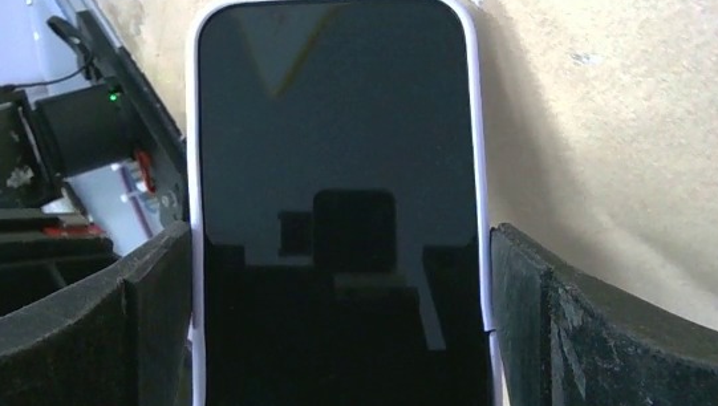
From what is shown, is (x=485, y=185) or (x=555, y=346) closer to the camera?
(x=555, y=346)

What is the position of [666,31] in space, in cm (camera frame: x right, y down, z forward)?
(6.5, -3.7, 12.1)

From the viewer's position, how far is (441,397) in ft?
0.462

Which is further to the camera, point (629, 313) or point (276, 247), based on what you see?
point (276, 247)

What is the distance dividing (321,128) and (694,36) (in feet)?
0.276

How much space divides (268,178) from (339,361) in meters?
0.047

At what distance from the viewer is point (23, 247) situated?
0.173m

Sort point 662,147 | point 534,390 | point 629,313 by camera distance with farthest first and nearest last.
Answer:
point 662,147 → point 534,390 → point 629,313

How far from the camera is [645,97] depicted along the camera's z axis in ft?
0.428

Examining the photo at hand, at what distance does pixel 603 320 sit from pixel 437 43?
85 mm

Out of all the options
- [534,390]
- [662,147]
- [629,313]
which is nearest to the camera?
[629,313]

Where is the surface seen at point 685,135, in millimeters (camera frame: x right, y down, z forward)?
(72, -15, 127)

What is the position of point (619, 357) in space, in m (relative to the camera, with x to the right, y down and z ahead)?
(0.034, 0.020, 0.077)

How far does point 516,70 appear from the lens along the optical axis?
0.512 feet

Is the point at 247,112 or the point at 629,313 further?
the point at 247,112

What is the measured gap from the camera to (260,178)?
0.140 m

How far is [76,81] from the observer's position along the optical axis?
0.580 metres

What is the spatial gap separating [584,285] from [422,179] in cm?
5.2

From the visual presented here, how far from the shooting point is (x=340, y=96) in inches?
5.64

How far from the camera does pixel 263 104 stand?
0.141m

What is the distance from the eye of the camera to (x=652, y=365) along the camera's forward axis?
69 mm

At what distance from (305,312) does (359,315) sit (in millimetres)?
13

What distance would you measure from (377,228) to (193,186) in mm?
46
